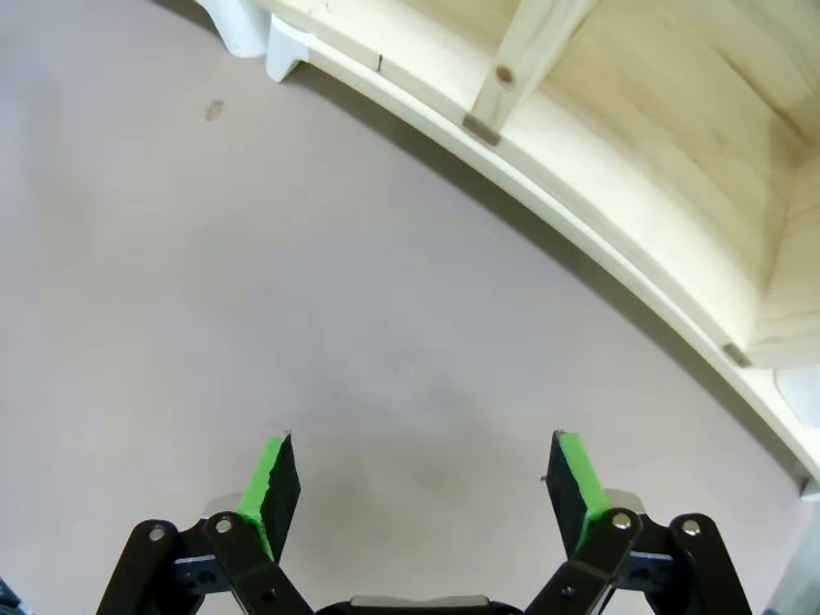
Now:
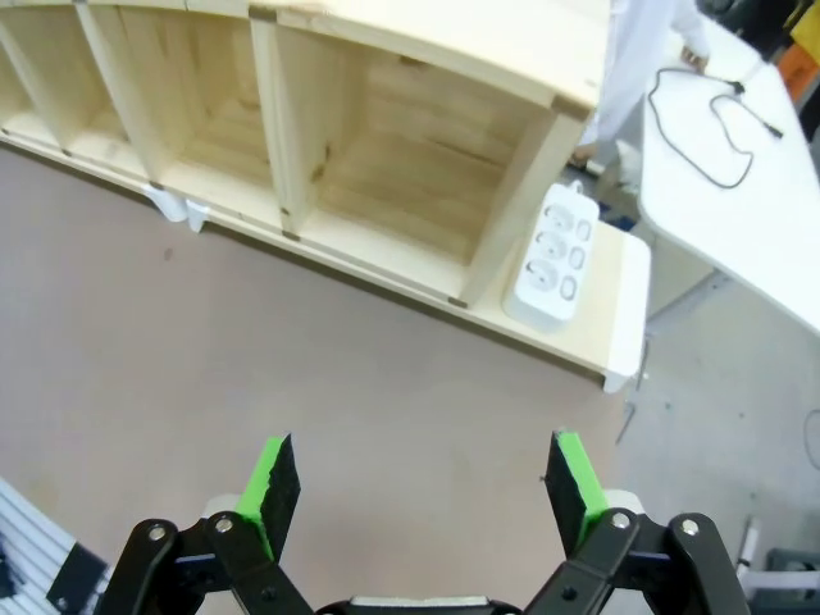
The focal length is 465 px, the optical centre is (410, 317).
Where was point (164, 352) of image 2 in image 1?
[168, 297]
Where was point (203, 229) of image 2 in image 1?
[288, 78]
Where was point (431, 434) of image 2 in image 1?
hidden
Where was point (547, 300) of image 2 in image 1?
out of view
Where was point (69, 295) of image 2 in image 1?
[37, 157]
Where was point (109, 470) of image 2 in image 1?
[50, 486]
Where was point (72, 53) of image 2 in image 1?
out of view
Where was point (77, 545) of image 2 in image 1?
[3, 576]
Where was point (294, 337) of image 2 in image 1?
[427, 325]
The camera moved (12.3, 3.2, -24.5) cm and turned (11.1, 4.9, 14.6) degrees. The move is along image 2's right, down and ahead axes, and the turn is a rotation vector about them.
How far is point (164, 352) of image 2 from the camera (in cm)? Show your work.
Same point in image 1: (168, 297)
Lens distortion: too large to triangulate
Depth ≈ 47.0 cm
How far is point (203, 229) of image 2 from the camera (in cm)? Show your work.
Same point in image 1: (288, 78)
Lens distortion: too large to triangulate
Depth ≈ 53.3 cm
